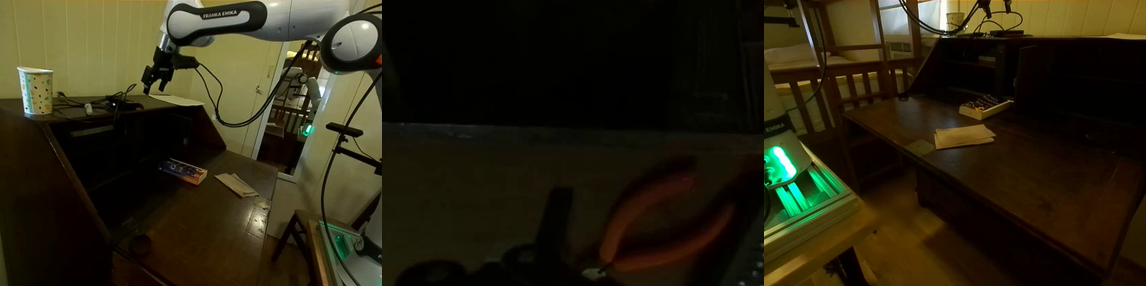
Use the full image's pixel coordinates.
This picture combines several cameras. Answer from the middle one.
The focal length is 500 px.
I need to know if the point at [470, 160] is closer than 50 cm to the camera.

Yep

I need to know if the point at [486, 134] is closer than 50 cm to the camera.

Yep

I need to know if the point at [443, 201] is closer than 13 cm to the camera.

Nope

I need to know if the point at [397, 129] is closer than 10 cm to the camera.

Nope

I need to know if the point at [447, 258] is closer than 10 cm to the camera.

Nope

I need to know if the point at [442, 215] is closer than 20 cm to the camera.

Nope

